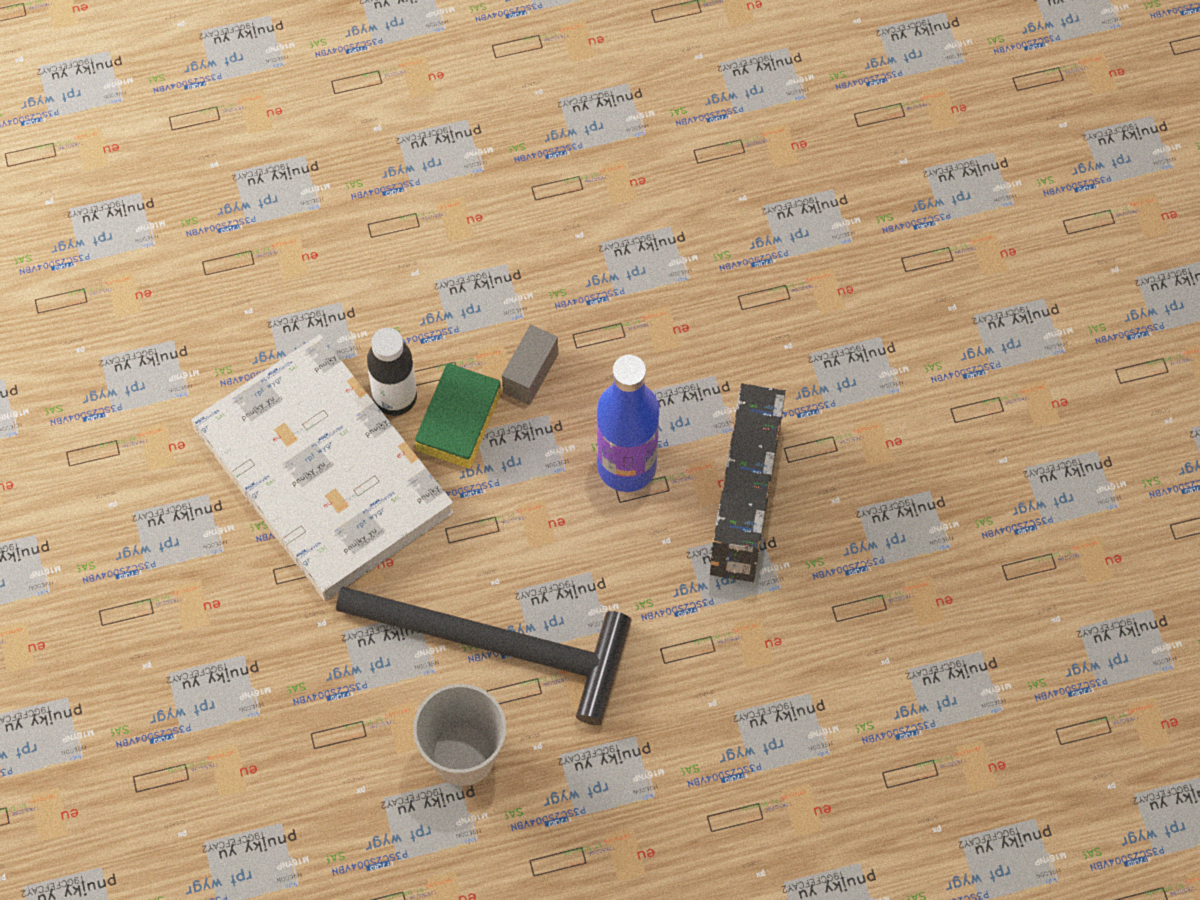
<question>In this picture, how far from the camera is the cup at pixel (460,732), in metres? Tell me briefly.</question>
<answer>That's 2.99 m.</answer>
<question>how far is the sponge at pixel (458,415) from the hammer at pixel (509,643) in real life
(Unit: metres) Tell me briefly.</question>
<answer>roughly 0.25 m</answer>
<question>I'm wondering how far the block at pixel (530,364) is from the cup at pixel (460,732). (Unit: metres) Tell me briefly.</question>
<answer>I'd say 0.38 m.</answer>
